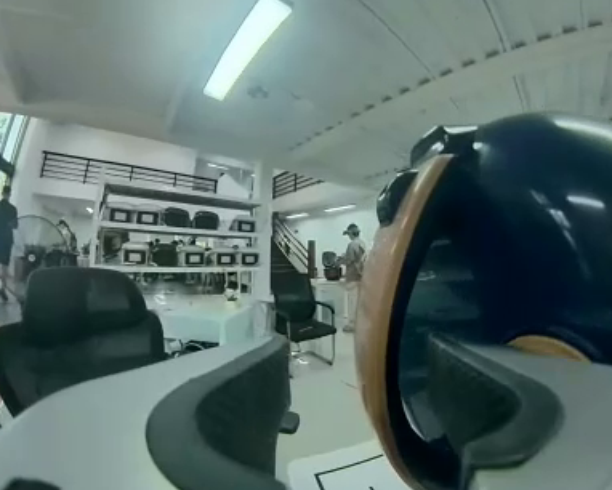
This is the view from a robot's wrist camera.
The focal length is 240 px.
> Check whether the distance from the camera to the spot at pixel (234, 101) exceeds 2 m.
Yes
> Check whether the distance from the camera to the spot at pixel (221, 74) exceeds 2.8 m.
No
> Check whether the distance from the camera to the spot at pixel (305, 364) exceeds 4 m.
No
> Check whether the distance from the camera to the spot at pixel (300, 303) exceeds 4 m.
No
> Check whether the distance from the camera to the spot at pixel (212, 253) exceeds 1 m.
Yes
